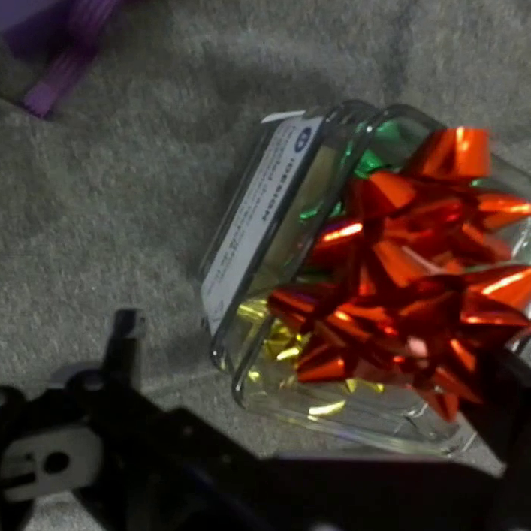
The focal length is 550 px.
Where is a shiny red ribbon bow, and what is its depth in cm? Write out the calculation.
Pixel: (409, 312)
Edge pixels: (338, 218), (512, 340)
Span in the image = √((512 − 338)² + (340 − 218)²) = 213 px
Physical span ≈ 5.3 cm
Depth = focal length × physical span / span in the image = 550 × 5.3 / 213 = 13.7 cm
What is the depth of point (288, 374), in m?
0.179
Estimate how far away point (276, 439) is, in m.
0.316
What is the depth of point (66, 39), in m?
0.213
